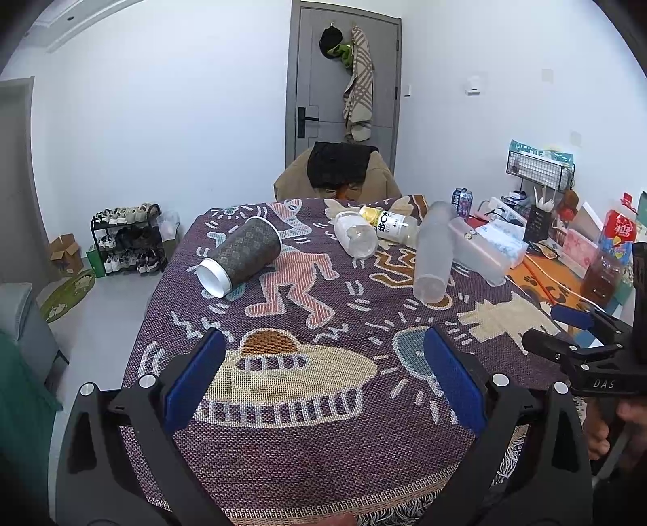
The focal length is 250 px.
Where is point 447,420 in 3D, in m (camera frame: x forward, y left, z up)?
(0.195, -0.129, -0.167)

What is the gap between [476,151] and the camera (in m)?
1.05

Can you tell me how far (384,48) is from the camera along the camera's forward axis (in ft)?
4.57

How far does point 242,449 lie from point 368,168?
1083 millimetres

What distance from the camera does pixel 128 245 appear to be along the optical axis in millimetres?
1494

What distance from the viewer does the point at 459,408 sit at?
0.226 ft

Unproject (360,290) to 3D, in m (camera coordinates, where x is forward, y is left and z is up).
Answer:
(0.389, -0.059, -0.050)

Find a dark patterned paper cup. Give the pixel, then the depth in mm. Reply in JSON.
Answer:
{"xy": [243, 254], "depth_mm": 361}

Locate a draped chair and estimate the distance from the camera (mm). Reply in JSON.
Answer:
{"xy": [340, 170], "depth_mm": 1093}

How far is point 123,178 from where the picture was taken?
4.639 feet

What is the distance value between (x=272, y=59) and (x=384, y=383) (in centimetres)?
193.3

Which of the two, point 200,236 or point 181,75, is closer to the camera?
point 200,236

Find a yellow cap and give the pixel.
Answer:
(368, 214)

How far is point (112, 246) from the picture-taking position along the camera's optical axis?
4.742ft

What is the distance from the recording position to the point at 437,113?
1.28 meters

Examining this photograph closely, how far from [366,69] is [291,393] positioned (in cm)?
191.0

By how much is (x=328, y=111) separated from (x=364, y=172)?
35.08 inches

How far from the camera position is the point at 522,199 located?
2.300ft

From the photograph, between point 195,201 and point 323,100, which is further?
point 195,201

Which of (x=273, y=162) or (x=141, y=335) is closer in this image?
(x=141, y=335)
